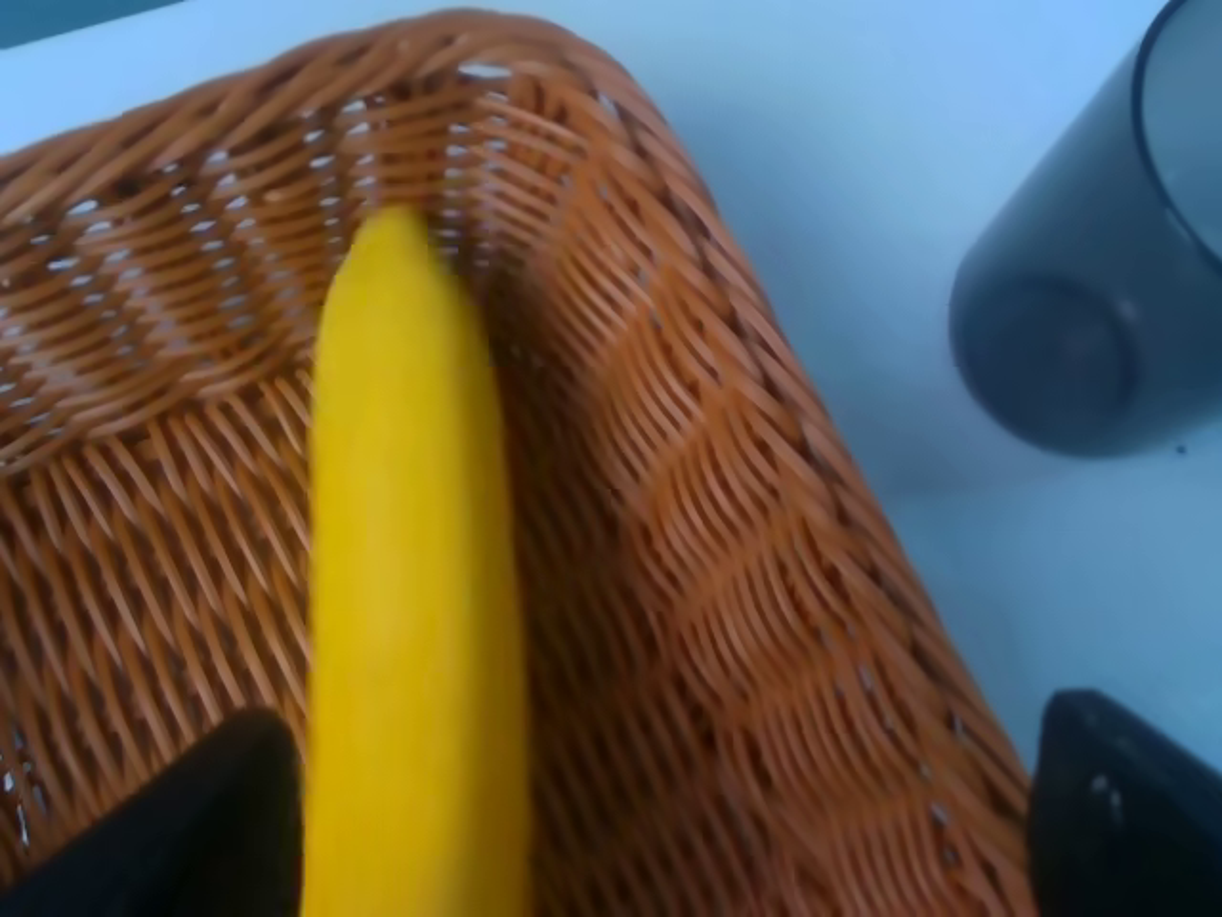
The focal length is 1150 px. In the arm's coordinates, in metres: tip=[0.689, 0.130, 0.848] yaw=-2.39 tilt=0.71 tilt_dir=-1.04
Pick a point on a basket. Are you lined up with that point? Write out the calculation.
Basket: at (766, 740)
Where the gripper would land if it went straight down: (535, 774)
Error right in the picture ≈ 0.042 m
Error up in the picture ≈ 0.005 m
Picture right, in the arm's axes = (cos(yaw), sin(yaw)) = (cos(-2.39), sin(-2.39)) = (-0.731, -0.683)
Picture up, in the arm's axes = (-sin(yaw), cos(yaw)) = (0.683, -0.731)
Move = error right × picture right + error up × picture up = 0.042 × (-0.731, -0.683) + 0.005 × (0.683, -0.731) = (-0.027, -0.032) m
Goal = tip + move = (0.689, 0.130) + (-0.027, -0.032) = (0.662, 0.098) m
Length of the move = √((-0.027)² + (-0.032)²) = 0.042 m
Lined up (within 0.02 m)? 0.042 ≥ 0.02, so no
